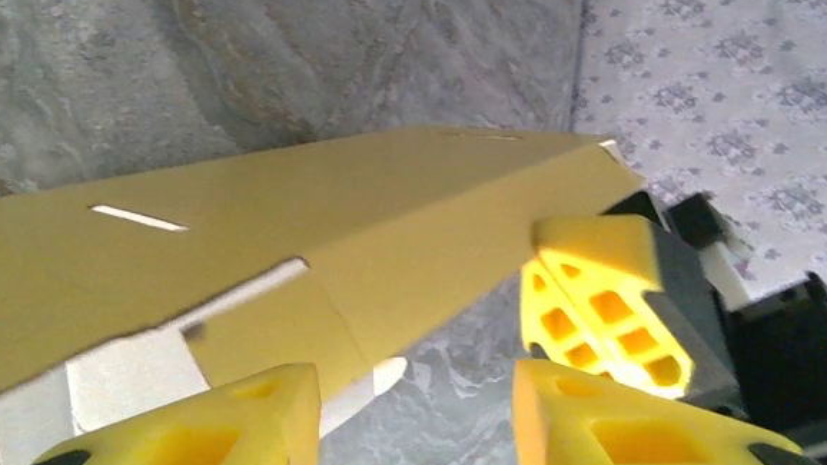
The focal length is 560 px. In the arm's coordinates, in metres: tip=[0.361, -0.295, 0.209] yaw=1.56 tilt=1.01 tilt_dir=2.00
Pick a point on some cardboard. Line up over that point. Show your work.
Cardboard: pixel (407, 221)
Where the gripper would land: (290, 350)
Gap right in the picture: about 0.048 m
Gap up in the picture: about 0.020 m
Picture right, in the arm's axes = (cos(yaw), sin(yaw)) = (cos(1.56), sin(1.56)) = (0.011, 1.000)
Picture up, in the arm's axes = (-sin(yaw), cos(yaw)) = (-1.000, 0.011)
Move = gap right * picture right + gap up * picture up = 0.048 * (0.011, 1.000) + 0.020 * (-1.000, 0.011) = (-0.019, 0.048) m
New position = tip + move = (0.361, -0.295) + (-0.019, 0.048) = (0.342, -0.247) m
Distance to move = sqrt((-0.019)^2 + 0.048^2) = 0.052 m
Lined up before the move (within 0.02 m)? 0.052 >= 0.02, so no
